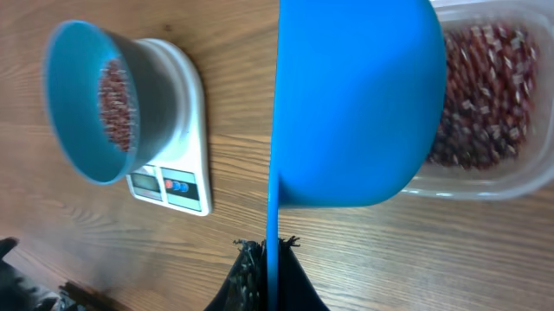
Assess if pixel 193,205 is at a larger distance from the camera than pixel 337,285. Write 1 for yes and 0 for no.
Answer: 1
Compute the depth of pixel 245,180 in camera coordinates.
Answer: around 33.4 cm
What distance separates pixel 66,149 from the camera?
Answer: around 33.0 cm
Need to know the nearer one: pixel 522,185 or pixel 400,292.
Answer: pixel 522,185
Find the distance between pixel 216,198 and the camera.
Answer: around 36.2 cm
